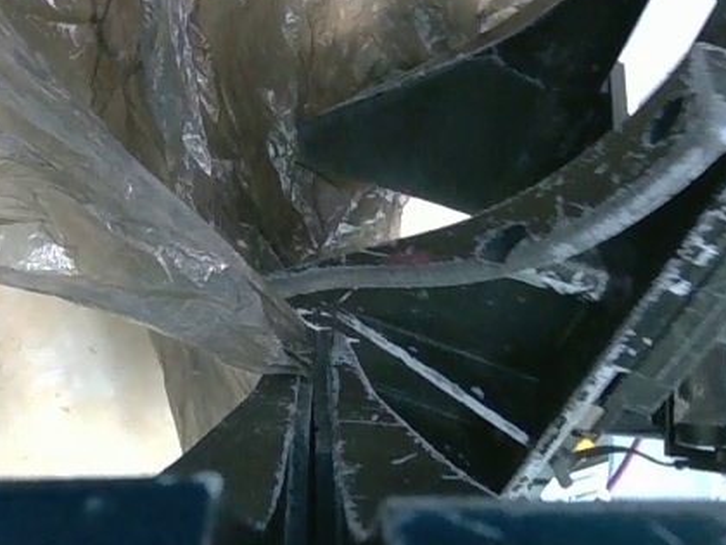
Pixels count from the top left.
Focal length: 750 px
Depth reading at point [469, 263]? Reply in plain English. 5.3 in.
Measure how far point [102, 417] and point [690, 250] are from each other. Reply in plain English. Best guess: 8.1 in.
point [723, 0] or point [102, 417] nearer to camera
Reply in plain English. Point [723, 0].
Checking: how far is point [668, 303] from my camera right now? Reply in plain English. Roughly 5.0 in from the viewpoint.
